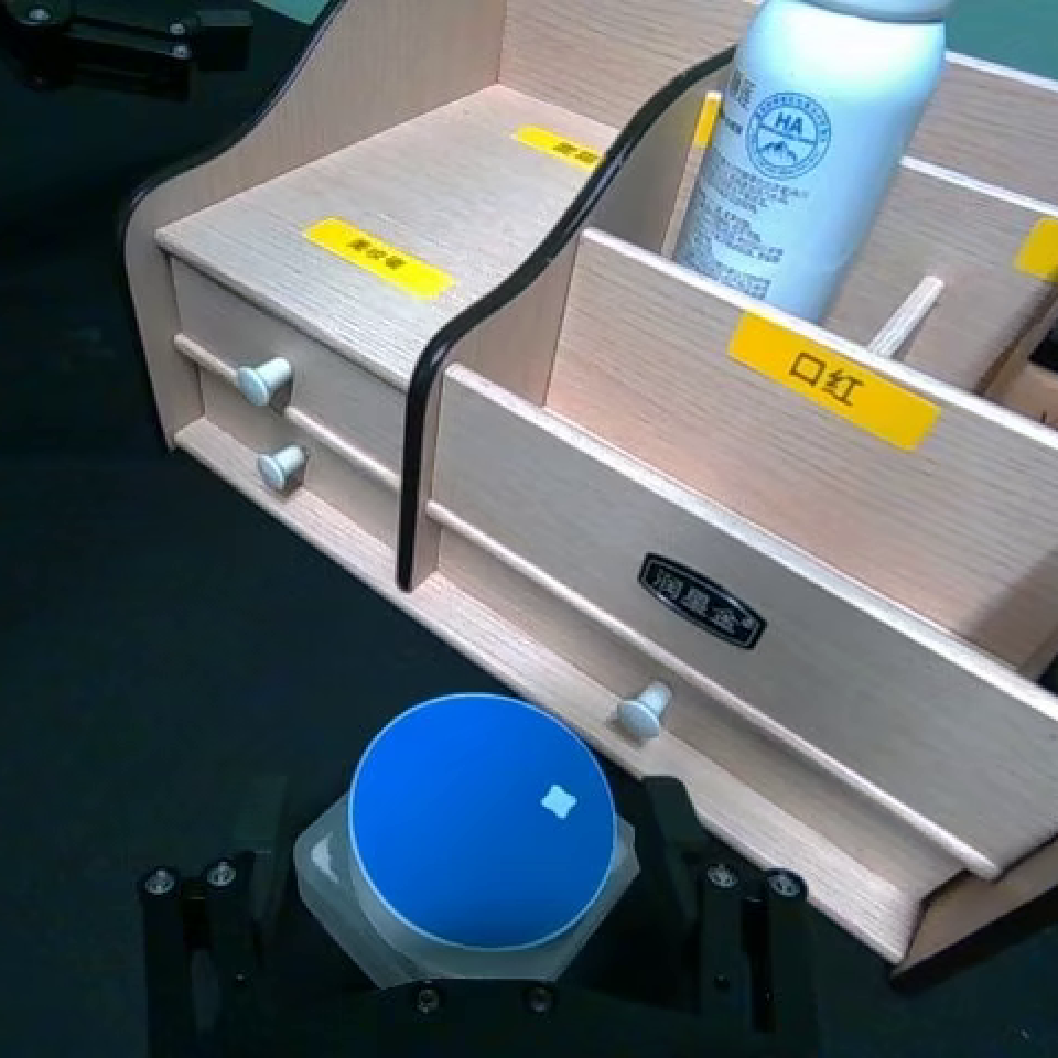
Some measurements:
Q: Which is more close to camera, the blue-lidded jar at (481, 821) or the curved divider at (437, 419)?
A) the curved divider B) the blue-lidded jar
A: B)
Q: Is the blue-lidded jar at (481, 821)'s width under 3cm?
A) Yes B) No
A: B)
